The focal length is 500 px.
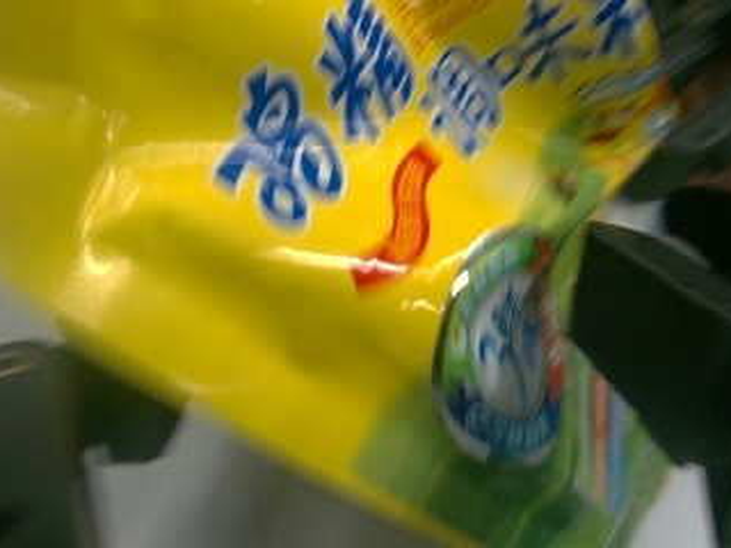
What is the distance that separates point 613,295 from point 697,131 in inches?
2.34

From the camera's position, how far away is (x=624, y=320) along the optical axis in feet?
0.269

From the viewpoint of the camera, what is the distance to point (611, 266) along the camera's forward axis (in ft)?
0.276

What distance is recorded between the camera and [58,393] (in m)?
0.062

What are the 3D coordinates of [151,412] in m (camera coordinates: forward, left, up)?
(0.073, 0.032, -0.020)

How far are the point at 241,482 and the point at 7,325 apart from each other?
0.066 meters

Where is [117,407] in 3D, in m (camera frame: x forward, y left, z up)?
(0.072, 0.036, -0.019)

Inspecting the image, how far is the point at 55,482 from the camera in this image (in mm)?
51

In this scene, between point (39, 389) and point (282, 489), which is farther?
point (282, 489)

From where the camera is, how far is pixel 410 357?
0.276 ft

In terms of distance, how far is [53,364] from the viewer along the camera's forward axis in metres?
0.066

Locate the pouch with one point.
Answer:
(341,229)

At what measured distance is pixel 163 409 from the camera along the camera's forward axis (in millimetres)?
74

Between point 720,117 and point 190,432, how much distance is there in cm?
15.1

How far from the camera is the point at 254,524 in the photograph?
0.358 feet
